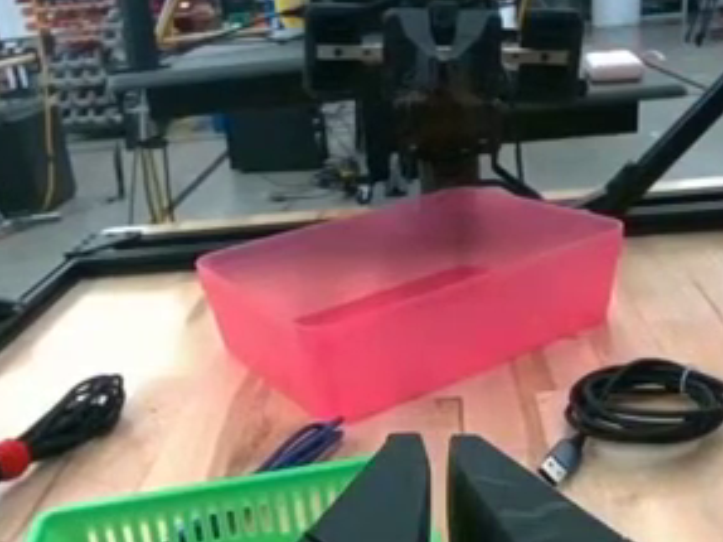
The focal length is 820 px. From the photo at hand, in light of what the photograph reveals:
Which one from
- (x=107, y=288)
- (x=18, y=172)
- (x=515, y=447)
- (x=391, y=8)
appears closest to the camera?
(x=515, y=447)

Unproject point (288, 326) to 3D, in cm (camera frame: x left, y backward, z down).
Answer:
(4.2, -47.2, 3.3)

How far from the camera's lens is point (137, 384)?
22.17 inches

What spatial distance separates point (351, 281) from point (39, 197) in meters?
3.209

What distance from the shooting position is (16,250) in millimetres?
3249

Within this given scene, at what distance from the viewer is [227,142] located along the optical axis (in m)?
3.517

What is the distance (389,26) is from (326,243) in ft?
0.560

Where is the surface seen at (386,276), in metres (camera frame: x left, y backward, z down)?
(-0.020, -0.652, 0.005)

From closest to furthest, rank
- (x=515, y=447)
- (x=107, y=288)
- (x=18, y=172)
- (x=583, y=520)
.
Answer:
(x=583, y=520)
(x=515, y=447)
(x=107, y=288)
(x=18, y=172)

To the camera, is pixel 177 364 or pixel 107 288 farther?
pixel 107 288

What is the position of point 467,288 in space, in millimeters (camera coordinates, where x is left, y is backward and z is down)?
(-63, -490, 11)

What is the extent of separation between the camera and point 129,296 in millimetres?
743

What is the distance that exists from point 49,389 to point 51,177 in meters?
3.187

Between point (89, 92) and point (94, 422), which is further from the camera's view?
point (89, 92)

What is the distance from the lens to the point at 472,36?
51.6cm

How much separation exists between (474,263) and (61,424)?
34.4 centimetres

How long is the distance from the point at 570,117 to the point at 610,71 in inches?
3.73

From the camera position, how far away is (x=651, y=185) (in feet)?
2.404

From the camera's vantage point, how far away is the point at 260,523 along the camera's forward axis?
33.4 cm

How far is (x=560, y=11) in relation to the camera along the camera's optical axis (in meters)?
0.555

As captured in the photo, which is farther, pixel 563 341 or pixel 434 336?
pixel 563 341

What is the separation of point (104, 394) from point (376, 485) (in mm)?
462

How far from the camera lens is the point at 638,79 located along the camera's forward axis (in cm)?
110.4
